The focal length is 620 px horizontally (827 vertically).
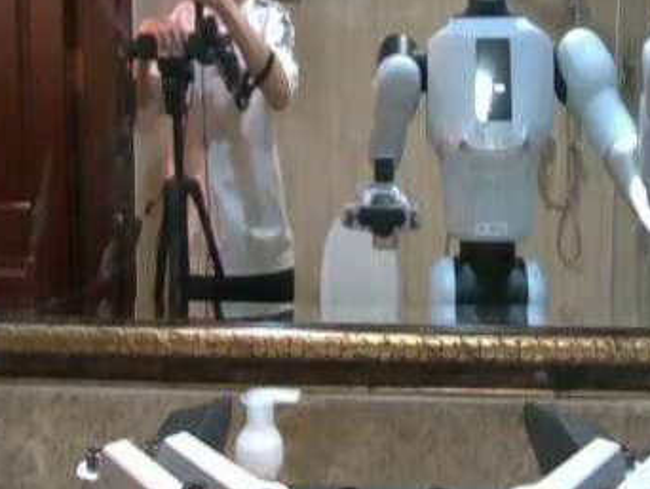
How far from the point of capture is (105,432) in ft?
1.824

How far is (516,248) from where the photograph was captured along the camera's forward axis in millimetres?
857

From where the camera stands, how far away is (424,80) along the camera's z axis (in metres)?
0.910

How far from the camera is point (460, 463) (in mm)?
507

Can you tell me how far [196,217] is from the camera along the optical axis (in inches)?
47.04

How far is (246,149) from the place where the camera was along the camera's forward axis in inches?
47.53

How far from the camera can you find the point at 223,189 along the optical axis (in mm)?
1207
